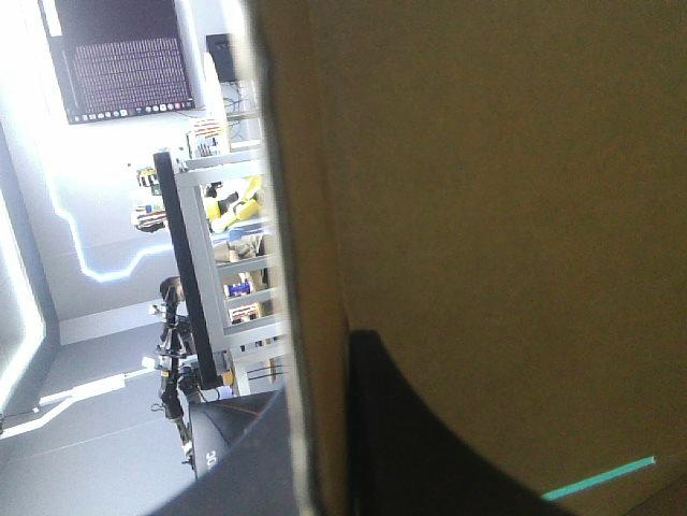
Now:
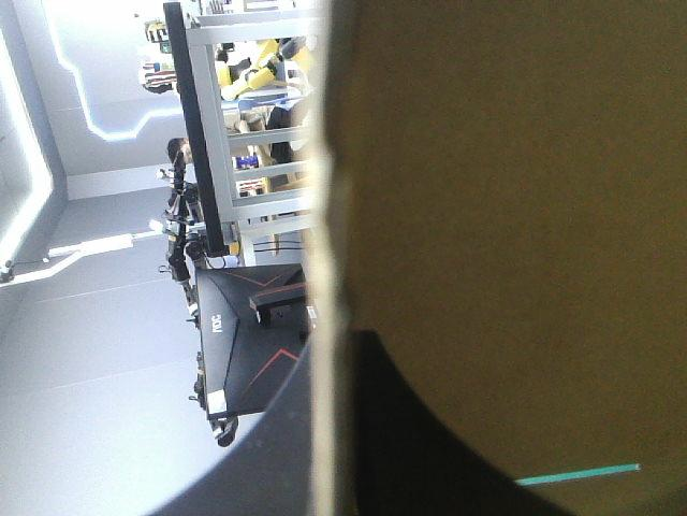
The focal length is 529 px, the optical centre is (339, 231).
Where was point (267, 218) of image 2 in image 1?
[261, 343]
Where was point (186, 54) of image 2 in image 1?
[175, 196]
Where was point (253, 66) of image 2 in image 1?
[241, 198]
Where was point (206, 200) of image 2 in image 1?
[198, 331]
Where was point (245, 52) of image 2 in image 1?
[232, 187]
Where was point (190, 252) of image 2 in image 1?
[183, 386]
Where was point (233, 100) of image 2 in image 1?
[223, 231]
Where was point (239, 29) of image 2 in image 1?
[225, 170]
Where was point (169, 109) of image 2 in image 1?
[161, 245]
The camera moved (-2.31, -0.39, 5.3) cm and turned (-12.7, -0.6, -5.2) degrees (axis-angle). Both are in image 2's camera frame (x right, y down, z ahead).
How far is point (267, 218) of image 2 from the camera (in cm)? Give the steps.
Same point in image 1: (261, 343)
Lens distortion: small
With the camera's turn undone = (261, 343) rotated by (12.7, 0.6, 5.2) degrees = (264, 217)
Disparity in x = 264 − 267 = -3 px, too small to triangulate
Depth by eye ≈ 194.5 cm
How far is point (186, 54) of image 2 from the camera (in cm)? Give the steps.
Same point in image 1: (175, 196)
Lens distortion: small
With the camera's turn undone = (175, 196) rotated by (12.7, 0.6, 5.2) degrees = (184, 60)
Disparity in y = 60 − 54 = 6 px, too small to triangulate
Depth by eye ≈ 159.9 cm
